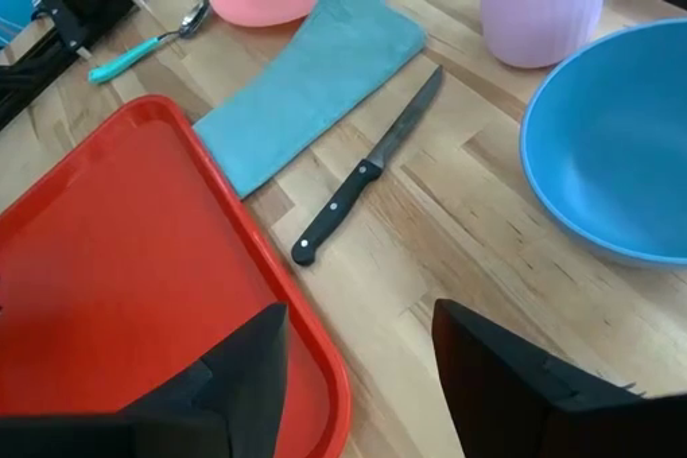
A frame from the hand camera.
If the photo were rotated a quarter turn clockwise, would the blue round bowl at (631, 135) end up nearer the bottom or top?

bottom

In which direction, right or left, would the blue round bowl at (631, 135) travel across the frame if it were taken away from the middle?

right

